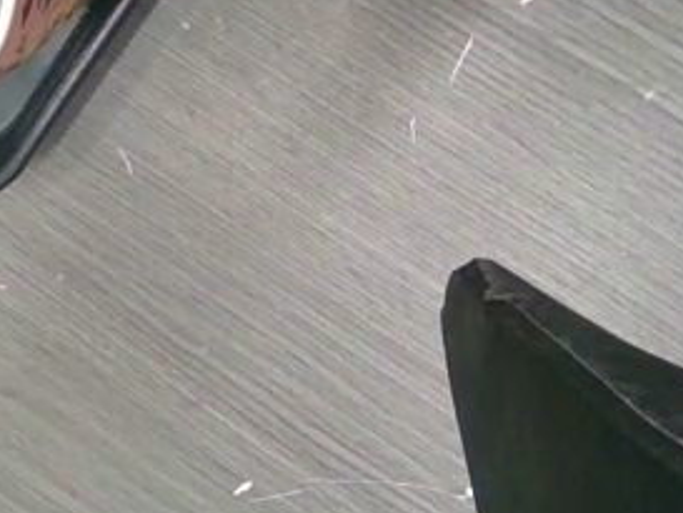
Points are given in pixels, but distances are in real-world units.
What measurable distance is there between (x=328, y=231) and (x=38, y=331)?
11.5cm

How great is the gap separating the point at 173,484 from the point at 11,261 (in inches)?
3.92

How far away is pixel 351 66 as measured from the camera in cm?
33.0

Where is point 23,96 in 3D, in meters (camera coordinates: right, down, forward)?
(-0.107, -0.054, 0.350)

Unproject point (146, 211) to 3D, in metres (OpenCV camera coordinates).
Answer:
(-0.066, -0.015, 0.360)

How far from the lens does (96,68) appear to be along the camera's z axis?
1.130 ft

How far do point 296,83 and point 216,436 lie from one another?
0.131 meters

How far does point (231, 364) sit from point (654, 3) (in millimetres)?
177

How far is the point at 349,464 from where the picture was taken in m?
0.380

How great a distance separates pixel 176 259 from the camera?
0.364 meters

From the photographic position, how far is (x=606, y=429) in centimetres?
9.7

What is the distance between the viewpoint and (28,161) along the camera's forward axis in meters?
0.338

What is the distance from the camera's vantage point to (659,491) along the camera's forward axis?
0.087 m

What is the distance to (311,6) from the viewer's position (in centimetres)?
32.5

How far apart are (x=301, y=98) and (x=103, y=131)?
0.068 meters

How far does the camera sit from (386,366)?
0.365 meters

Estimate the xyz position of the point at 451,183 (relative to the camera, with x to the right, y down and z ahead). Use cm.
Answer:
(3.2, -2.3, 33.8)

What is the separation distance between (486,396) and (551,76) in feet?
0.673
